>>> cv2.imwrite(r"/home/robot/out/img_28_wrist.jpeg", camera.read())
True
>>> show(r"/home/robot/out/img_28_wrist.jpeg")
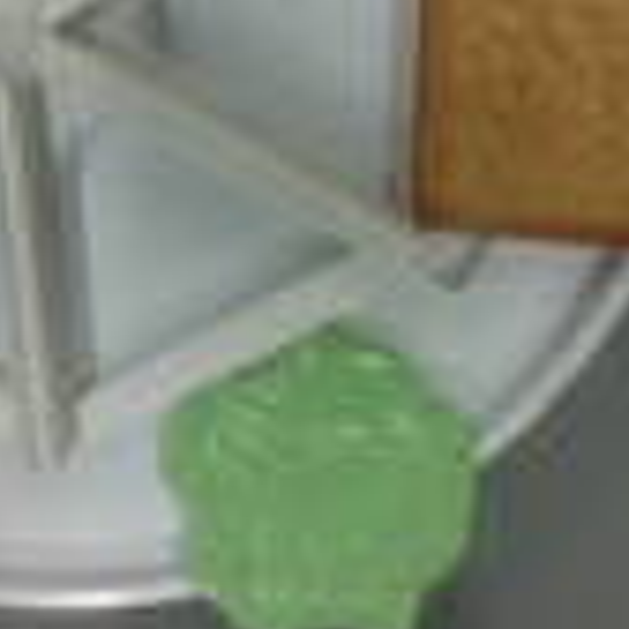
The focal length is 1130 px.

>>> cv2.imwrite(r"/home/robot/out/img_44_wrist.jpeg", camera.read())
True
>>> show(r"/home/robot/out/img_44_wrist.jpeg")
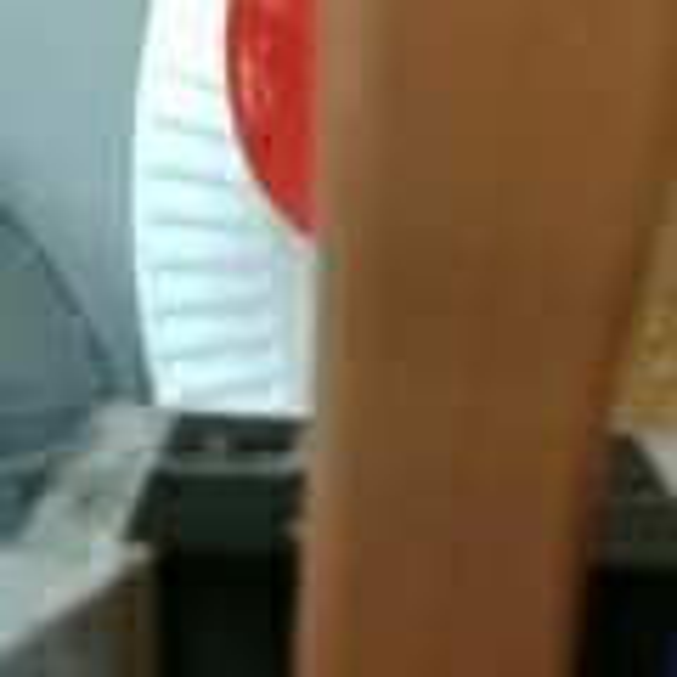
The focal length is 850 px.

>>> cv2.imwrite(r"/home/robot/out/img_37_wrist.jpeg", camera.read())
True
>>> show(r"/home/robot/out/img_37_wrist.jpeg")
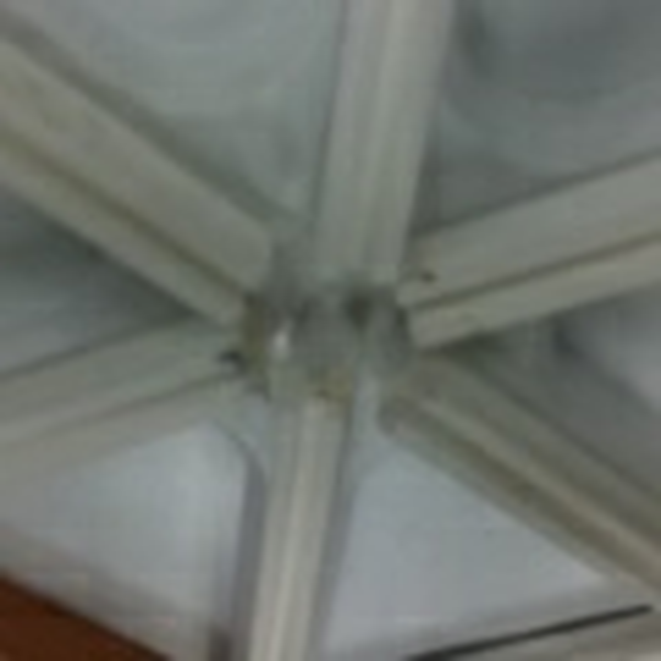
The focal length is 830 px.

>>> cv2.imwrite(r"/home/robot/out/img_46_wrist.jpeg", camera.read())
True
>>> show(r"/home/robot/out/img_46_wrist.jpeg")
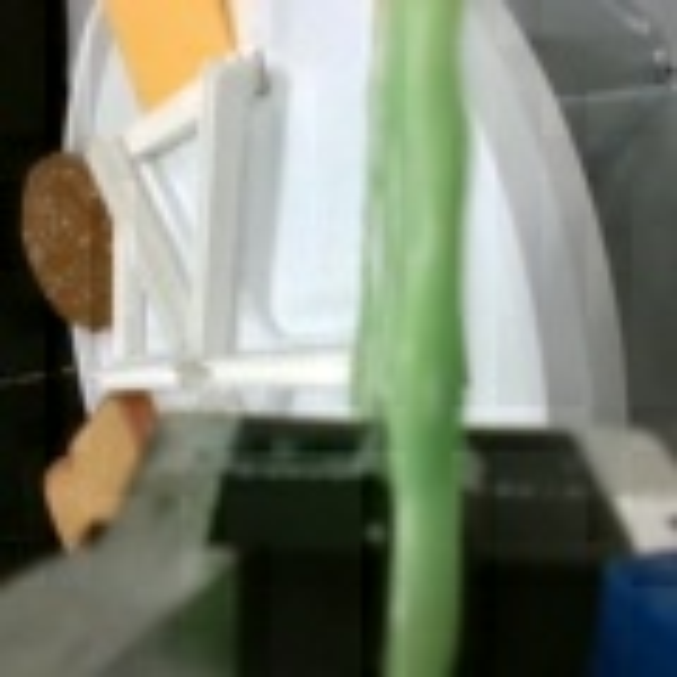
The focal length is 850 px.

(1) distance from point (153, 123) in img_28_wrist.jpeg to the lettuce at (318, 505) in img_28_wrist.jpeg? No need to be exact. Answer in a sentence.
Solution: In the real scene, point (153, 123) in img_28_wrist.jpeg and the lettuce at (318, 505) in img_28_wrist.jpeg are separated by 9 cm, point to point.
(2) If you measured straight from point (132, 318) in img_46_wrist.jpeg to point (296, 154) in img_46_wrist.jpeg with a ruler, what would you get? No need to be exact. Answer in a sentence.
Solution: Between point (132, 318) in img_46_wrist.jpeg and point (296, 154) in img_46_wrist.jpeg, the distance is 13 cm.
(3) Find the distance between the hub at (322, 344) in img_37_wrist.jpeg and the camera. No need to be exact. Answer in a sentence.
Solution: From where the picture was taken, the hub at (322, 344) in img_37_wrist.jpeg is about 10 cm away.
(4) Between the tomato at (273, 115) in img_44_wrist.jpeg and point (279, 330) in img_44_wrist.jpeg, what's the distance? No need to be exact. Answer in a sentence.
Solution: The real-world distance between the tomato at (273, 115) in img_44_wrist.jpeg and point (279, 330) in img_44_wrist.jpeg is approximately 4 cm.
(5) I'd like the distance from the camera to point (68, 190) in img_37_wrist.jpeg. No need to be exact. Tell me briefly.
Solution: Point (68, 190) in img_37_wrist.jpeg sits 8 cm from the camera.
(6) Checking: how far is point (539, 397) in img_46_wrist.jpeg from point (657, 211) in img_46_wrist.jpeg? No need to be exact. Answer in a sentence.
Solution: Taking depth into account, point (539, 397) in img_46_wrist.jpeg and point (657, 211) in img_46_wrist.jpeg are 11 cm apart.
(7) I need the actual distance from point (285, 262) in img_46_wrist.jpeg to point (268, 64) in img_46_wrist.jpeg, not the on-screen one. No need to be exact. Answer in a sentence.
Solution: The distance of point (285, 262) in img_46_wrist.jpeg from point (268, 64) in img_46_wrist.jpeg is about 5 cm.
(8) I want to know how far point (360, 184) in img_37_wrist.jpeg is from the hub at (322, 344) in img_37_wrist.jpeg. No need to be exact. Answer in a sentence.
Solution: Measured point to point, point (360, 184) in img_37_wrist.jpeg and the hub at (322, 344) in img_37_wrist.jpeg are 2 cm apart.
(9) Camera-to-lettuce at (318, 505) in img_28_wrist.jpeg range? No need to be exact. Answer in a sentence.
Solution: The distance between the camera and the lettuce at (318, 505) in img_28_wrist.jpeg comes out to 25 cm.
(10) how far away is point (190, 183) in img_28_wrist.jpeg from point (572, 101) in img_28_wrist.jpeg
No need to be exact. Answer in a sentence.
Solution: The actual distance between point (572, 101) in img_28_wrist.jpeg and point (190, 183) in img_28_wrist.jpeg is close to 8 cm.
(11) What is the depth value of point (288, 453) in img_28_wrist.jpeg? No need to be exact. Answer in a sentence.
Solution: From the lens, point (288, 453) in img_28_wrist.jpeg is about 25 cm away.
